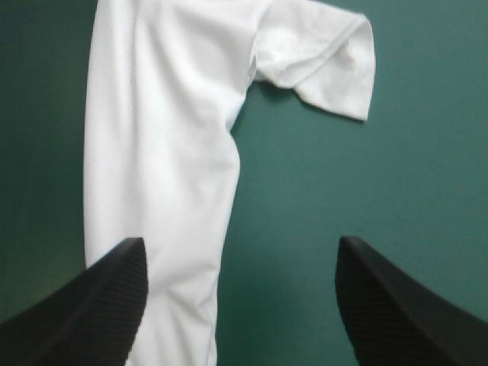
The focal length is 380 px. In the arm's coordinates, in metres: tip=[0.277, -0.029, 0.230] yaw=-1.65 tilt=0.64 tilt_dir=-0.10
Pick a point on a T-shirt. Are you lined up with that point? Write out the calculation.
T-shirt: at (165, 160)
Where the gripper would land if it went straight down: (242, 268)
Offset right in the image ≈ -0.055 m
Offset up in the image ≈ 0.079 m
Image right, in the arm's axes = (cos(yaw), sin(yaw)) = (cos(-1.65), sin(-1.65)) = (-0.079, -0.997)
Image up, in the arm's axes = (-sin(yaw), cos(yaw)) = (0.997, -0.079)
Move = offset right × image right + offset up × image up = -0.055 × (-0.079, -0.997) + 0.079 × (0.997, -0.079) = (0.083, 0.049) m
New position = tip + move = (0.277, -0.029) + (0.083, 0.049) = (0.360, 0.020) m
Length of the move = √(0.083² + 0.049²) = 0.096 m
Lined up (within 0.02 m)? 0.096 ≥ 0.02, so no
